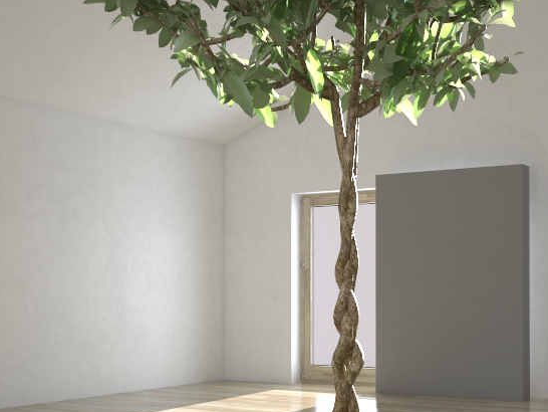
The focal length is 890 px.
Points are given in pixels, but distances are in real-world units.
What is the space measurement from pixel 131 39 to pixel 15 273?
2.35 m

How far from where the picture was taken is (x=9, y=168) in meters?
8.45

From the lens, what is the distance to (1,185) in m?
8.37

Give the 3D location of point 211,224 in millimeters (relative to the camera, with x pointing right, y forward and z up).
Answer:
(-718, 10590, -223)

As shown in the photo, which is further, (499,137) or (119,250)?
(119,250)

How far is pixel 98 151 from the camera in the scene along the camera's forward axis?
930 centimetres

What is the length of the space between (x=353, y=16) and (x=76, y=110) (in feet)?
25.8

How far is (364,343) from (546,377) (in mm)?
2199

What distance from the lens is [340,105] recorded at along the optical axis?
1.58m

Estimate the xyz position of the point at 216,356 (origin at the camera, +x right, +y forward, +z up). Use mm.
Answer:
(-673, 10521, -1760)

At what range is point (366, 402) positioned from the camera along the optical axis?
26.8 ft

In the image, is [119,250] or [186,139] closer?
[119,250]

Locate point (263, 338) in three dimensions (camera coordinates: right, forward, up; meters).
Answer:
(-0.12, 10.29, -1.52)

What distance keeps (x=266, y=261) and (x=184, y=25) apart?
343 inches

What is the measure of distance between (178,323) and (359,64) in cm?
879

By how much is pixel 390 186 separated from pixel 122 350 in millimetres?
3227

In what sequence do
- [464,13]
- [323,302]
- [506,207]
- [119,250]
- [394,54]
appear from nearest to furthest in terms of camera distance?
[394,54] < [464,13] < [506,207] < [119,250] < [323,302]

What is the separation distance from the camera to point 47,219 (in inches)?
344

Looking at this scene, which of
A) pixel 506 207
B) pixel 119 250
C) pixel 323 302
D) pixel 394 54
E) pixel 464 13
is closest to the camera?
pixel 394 54

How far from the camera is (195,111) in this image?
977 centimetres

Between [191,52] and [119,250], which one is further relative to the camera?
[119,250]

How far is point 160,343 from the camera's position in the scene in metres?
9.80

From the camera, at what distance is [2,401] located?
8.19m
